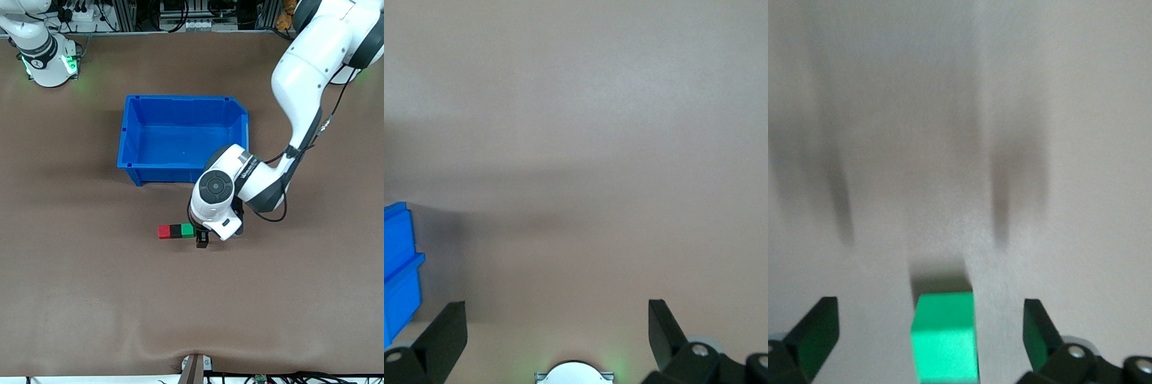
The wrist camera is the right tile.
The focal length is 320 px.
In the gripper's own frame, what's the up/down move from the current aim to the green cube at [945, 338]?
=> Estimate: 1.1 centimeters down.
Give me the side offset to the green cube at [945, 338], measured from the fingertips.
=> Something like 0.7 centimeters right.
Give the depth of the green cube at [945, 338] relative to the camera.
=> 16.5 centimeters.
